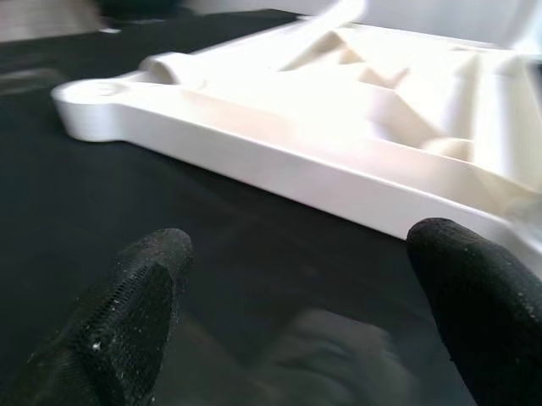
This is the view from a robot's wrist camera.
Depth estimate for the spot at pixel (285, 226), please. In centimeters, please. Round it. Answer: 21 cm
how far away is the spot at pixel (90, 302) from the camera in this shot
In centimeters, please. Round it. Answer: 6 cm
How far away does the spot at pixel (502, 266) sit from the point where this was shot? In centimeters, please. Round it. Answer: 7 cm
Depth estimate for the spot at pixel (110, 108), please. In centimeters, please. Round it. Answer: 25 cm
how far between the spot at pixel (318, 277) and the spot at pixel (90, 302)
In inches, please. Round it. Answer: 5 in
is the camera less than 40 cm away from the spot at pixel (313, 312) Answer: Yep
